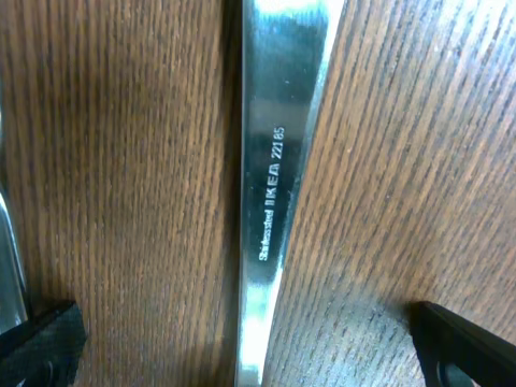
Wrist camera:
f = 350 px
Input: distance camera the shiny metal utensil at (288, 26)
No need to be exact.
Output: 0.07 m.
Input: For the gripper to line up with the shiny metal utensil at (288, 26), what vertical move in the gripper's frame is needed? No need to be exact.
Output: 0.07 m up.
